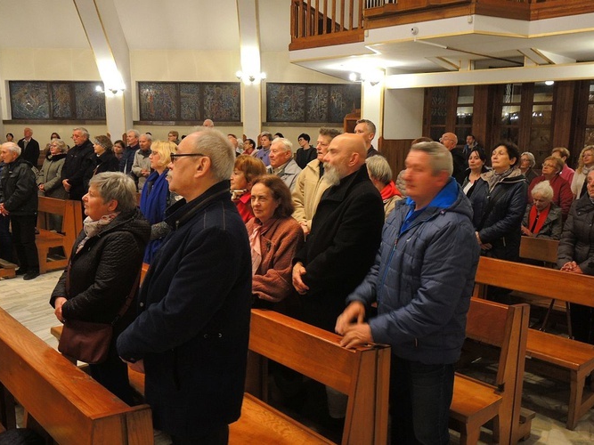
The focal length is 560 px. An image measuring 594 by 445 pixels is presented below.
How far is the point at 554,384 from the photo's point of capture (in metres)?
3.91

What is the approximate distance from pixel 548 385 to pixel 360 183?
219cm

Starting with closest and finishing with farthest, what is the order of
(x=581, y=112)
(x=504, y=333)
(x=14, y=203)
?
(x=504, y=333) → (x=14, y=203) → (x=581, y=112)

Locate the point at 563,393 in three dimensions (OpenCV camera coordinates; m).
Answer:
(1.79, 1.15, 3.77)

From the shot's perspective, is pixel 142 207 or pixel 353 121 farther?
pixel 353 121

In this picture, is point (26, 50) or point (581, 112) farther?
point (26, 50)

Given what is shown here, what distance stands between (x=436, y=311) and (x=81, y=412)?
1.30m

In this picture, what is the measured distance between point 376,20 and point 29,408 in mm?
6997

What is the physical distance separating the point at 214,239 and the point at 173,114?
13.5 m

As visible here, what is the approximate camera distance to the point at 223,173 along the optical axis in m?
1.92

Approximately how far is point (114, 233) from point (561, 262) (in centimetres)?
304

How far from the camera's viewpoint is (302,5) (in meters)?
9.45

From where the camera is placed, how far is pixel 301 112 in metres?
14.3

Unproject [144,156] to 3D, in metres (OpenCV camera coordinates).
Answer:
(-2.08, -0.90, 7.63)

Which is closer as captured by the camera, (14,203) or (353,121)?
(14,203)

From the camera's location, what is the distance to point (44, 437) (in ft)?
7.11

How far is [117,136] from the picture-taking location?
14.4 meters

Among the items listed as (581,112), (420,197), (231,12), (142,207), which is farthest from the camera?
(231,12)

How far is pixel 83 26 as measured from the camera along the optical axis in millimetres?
13113

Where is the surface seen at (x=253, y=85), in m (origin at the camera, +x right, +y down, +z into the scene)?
(-1.06, -3.33, 13.64)

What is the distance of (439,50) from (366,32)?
1.19m

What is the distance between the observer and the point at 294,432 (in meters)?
2.48

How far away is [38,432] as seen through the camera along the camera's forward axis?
220 centimetres
